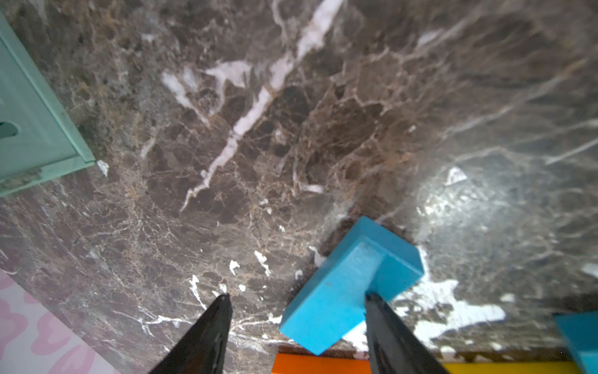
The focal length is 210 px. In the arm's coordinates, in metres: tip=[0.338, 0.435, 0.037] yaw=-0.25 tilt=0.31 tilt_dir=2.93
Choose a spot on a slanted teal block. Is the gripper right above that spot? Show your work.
Slanted teal block: pixel (349, 288)
Spot straight below the gripper: (308, 275)
Error right in the picture ≈ 0.021 m
Error up in the picture ≈ 0.007 m (measured in the arm's xy plane; from this camera angle, the point appears below the landing spot)
Picture right, in the arm's axes = (cos(yaw), sin(yaw)) = (cos(-0.25), sin(-0.25)) = (0.969, -0.247)
Picture up, in the arm's axes = (-sin(yaw), cos(yaw)) = (0.247, 0.969)
Move = error right × picture right + error up × picture up = 0.021 × (0.969, -0.247) + 0.007 × (0.247, 0.969) = (0.022, 0.002) m
New position = tip + move = (0.338, 0.435) + (0.022, 0.002) = (0.360, 0.437) m
Distance to move = √(0.022² + 0.002²) = 0.022 m
Lined up (within 0.02 m)? 0.022 ≥ 0.02, so no
